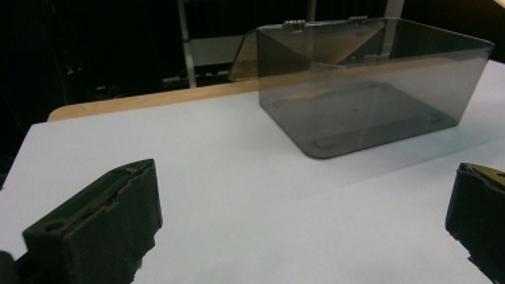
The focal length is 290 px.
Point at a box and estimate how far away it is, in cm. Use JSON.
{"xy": [366, 81], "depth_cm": 26.8}
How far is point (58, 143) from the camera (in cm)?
32.2
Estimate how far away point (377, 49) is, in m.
0.462
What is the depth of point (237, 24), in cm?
177.6
